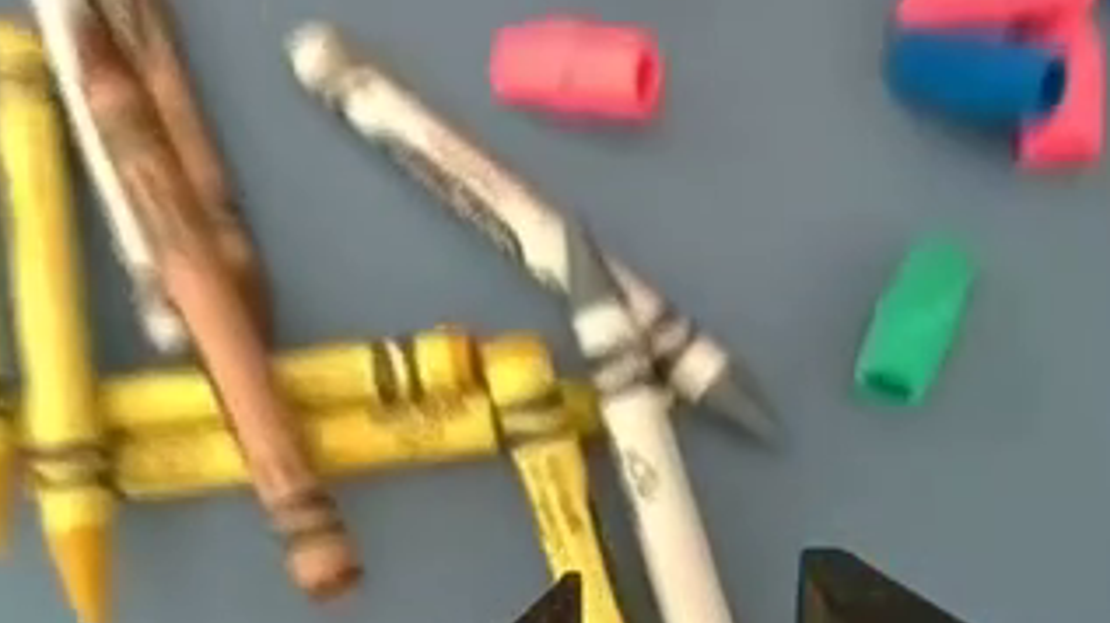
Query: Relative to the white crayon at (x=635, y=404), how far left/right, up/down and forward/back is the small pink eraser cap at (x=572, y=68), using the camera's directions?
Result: Left: 0.8 cm, up: 4.6 cm, forward: 0.5 cm.
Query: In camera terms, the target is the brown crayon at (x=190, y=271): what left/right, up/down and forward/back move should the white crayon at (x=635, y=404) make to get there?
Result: Left: 6.0 cm, up: 1.8 cm, forward: 0.3 cm.
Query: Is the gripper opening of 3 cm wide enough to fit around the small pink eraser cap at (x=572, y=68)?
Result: Yep.
